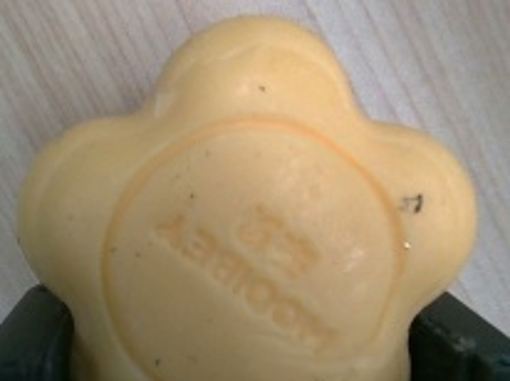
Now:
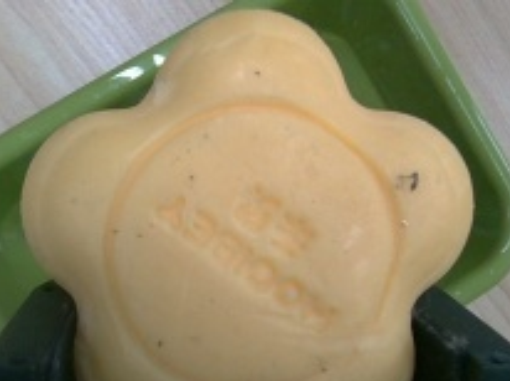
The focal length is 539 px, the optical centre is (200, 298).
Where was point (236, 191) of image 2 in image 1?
moved
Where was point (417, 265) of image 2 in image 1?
moved
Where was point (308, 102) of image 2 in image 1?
moved
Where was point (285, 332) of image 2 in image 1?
moved
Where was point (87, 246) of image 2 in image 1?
moved
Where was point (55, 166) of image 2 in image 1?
moved
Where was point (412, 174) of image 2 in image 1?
moved
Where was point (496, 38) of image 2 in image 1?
out of view
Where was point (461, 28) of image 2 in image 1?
out of view
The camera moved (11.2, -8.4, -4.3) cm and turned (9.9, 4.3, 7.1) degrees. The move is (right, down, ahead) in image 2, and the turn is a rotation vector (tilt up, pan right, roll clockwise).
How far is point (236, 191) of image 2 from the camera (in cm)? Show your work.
Match in image 1: it moved, so can't triangulate
Estimated depth ≈ 6.9 cm
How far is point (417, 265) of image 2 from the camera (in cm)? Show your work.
Match in image 1: it moved, so can't triangulate
Estimated depth ≈ 7.4 cm
